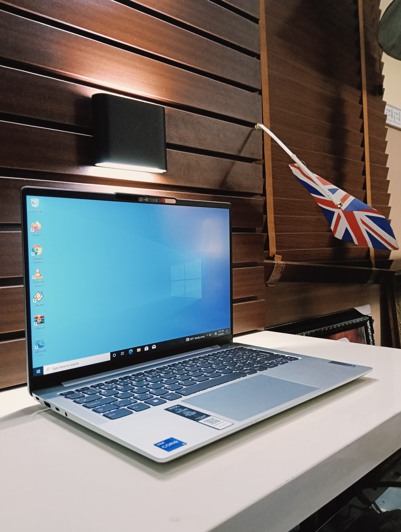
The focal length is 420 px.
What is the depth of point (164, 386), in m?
0.487
